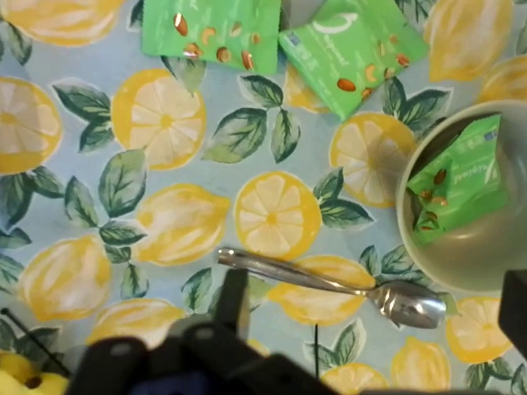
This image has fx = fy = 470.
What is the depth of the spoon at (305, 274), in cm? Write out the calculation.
Real size ≈ 20.5 cm
Edge pixels: (218, 250), (445, 315)
Size in pixels = √((445 − 218)² + (315 − 250)²) = 236 px
Distance from the camera = focal length × real size ÷ size in pixels = 470 × 20.5 ÷ 236 = 40.8 cm
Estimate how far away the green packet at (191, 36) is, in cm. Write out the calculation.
Real size ≈ 10.1 cm
Edge pixels: (142, 36), (277, 36)
Size in pixels = 277 − 142 = 135 px
Distance from the camera = focal length × real size ÷ size in pixels = 470 × 10.1 ÷ 135 = 35.2 cm
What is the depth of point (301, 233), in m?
0.408
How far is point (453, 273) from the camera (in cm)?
38.2
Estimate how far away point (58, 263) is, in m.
0.395
